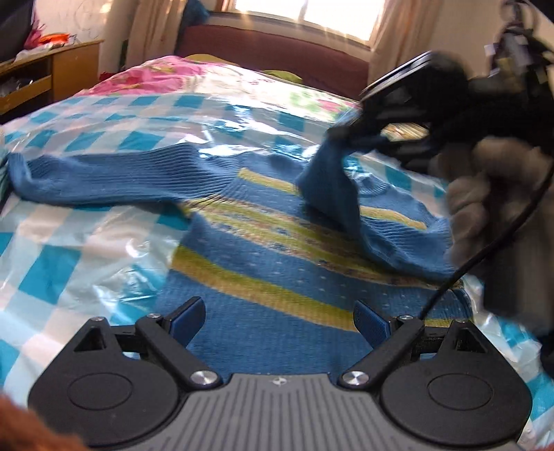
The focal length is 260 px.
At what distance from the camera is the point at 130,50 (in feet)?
4.801

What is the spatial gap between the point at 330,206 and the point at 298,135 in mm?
267

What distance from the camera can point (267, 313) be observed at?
0.632 ft

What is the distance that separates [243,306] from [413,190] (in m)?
0.411

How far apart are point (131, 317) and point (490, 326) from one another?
39.6cm

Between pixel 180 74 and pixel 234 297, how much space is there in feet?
2.839

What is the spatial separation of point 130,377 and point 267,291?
0.156 metres

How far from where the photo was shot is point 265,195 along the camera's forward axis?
0.293 metres

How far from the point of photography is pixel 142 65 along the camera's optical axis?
2.692 ft

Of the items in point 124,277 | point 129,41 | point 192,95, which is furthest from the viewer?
point 129,41

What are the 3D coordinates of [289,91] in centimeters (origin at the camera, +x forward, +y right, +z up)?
(82.5, 4.0, 53.6)

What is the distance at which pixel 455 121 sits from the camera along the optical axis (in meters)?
0.132

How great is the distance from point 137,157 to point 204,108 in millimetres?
253

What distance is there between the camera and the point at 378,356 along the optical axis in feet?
0.223

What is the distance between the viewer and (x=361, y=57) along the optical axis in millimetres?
1703

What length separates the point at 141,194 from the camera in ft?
0.760

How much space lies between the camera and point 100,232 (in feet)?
0.655

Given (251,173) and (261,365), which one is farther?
(251,173)

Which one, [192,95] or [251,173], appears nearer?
[251,173]

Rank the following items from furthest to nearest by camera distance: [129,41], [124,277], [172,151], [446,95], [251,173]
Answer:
[129,41] → [251,173] → [172,151] → [124,277] → [446,95]

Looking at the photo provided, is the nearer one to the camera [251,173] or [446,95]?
[446,95]

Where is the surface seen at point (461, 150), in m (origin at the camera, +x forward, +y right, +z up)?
(0.140, 0.128, 0.062)

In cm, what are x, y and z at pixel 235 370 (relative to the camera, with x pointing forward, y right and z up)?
(15.5, -2.9, -8.6)
